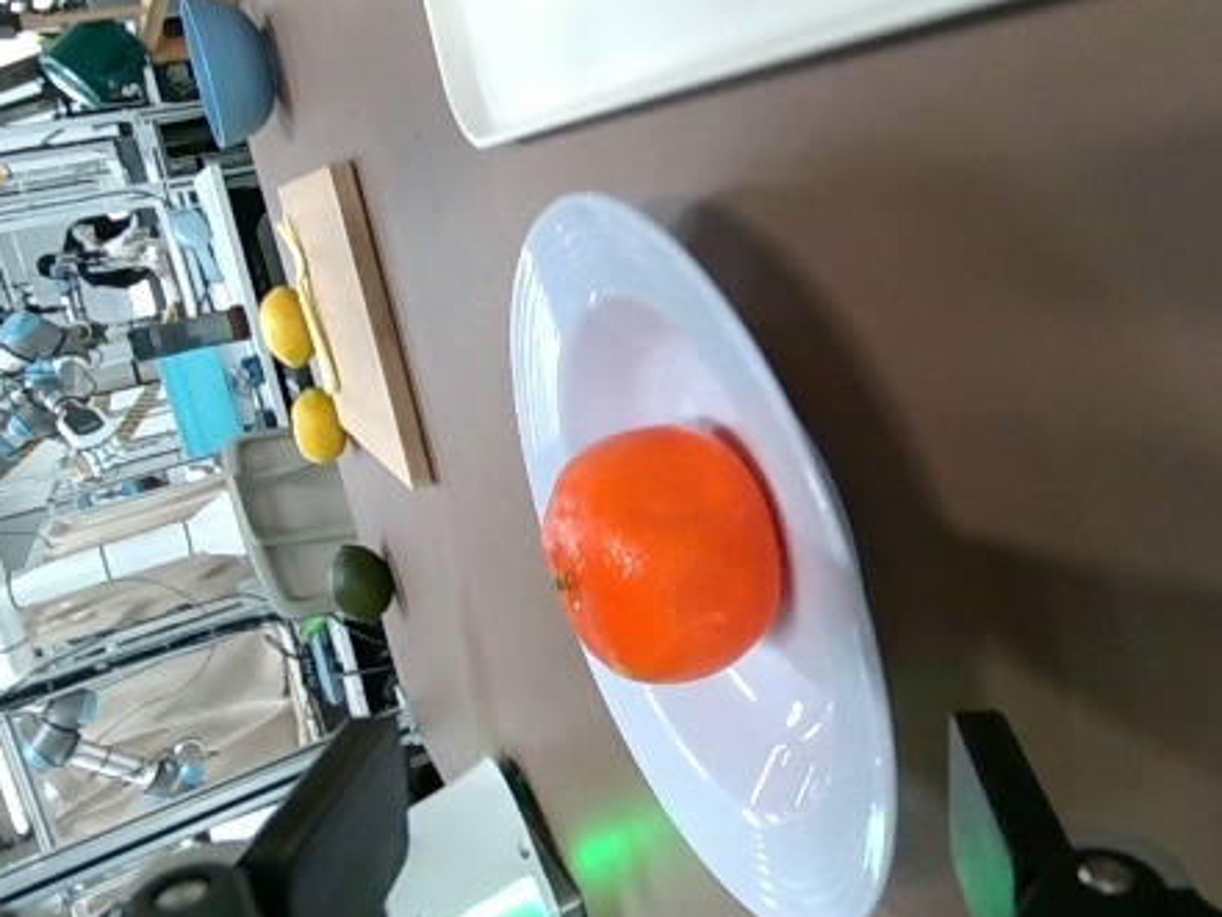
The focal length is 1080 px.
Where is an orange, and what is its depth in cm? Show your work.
Pixel: (660, 533)
Endpoints: (623, 432), (708, 673)
Size in the image = √((708 - 623)² + (673 - 432)²) = 256 px
Physical size ≈ 7.2 cm
Depth = focal length × physical size / size in the image = 1080 × 7.2 / 256 = 30.4 cm
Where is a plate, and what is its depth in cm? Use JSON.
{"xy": [771, 754], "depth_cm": 32.3}
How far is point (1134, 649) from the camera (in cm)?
20.1
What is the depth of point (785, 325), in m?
0.286
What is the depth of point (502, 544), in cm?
64.0
